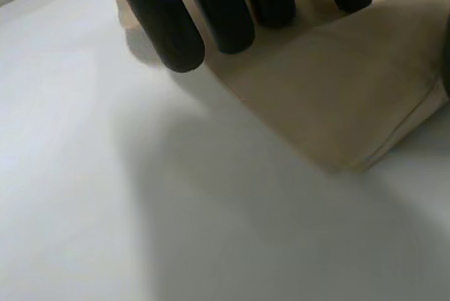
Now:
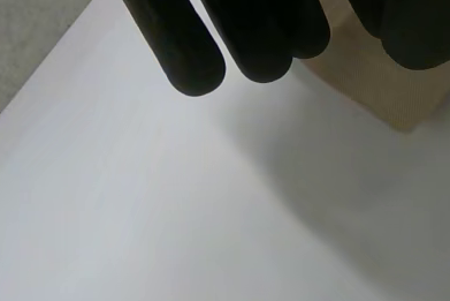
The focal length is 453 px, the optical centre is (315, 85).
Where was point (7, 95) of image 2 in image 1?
out of view
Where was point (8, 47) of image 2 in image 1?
out of view
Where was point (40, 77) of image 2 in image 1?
out of view
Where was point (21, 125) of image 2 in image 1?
out of view
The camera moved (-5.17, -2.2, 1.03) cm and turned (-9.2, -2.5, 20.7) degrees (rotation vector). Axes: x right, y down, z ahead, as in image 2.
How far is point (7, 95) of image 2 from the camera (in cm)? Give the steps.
In image 1: out of view, so can't triangulate
Depth: about 53.8 cm
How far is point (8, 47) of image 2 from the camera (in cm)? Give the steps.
In image 1: out of view, so can't triangulate
Depth: about 52.7 cm
